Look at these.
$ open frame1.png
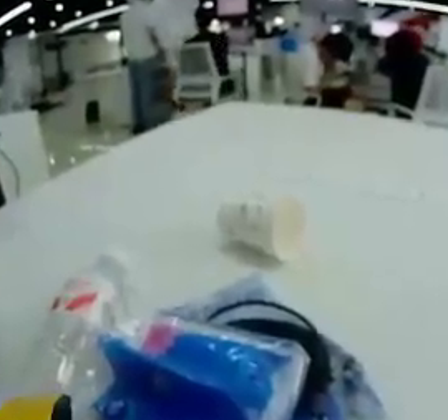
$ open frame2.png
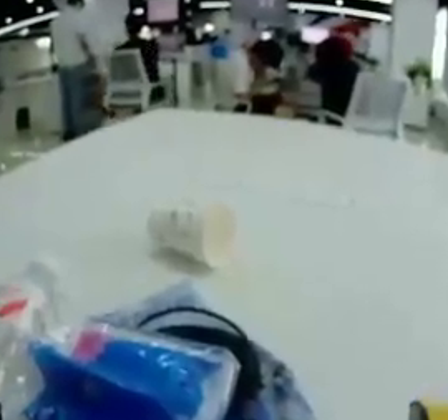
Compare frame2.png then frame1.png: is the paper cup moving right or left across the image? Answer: right
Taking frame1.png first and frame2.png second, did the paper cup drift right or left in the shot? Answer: left
